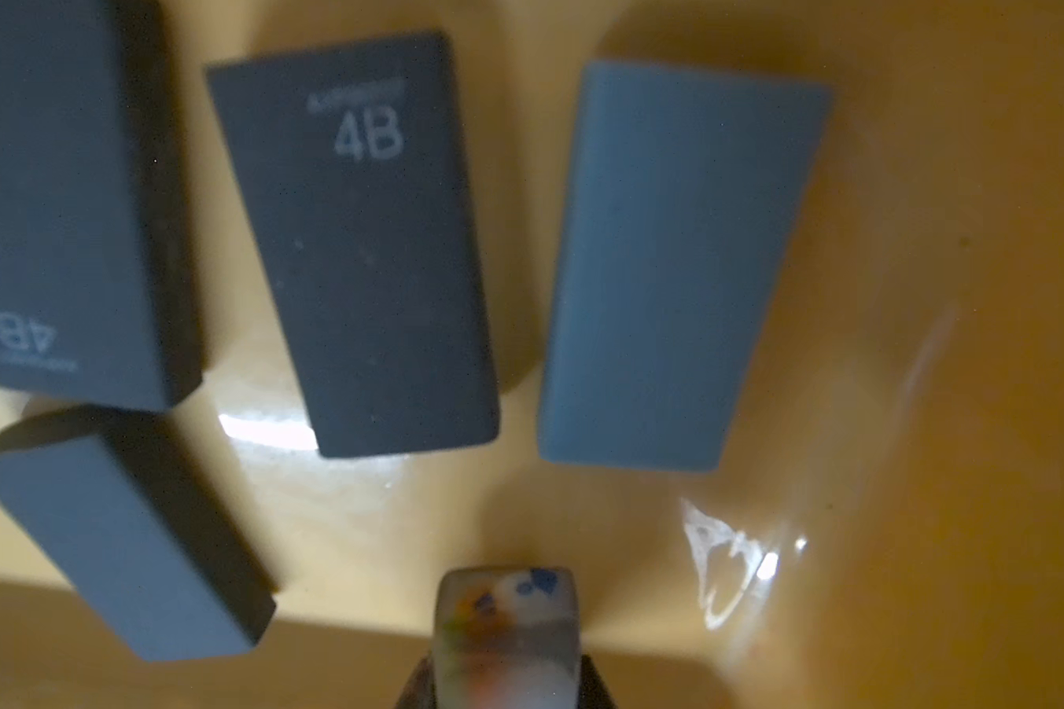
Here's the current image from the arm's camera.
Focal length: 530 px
Relative to the dark grey eraser at x=695, y=146, how far left/right, up/down and forward/back is the small translucent whitish eraser at x=506, y=647, using the camera's directions? (Unit: cm)
Answer: left 1.9, down 5.6, forward 2.0
Assess: is the dark grey eraser at x=695, y=146 too wide for a finger spread of 5 centimeters? Return a boolean.
Answer: False
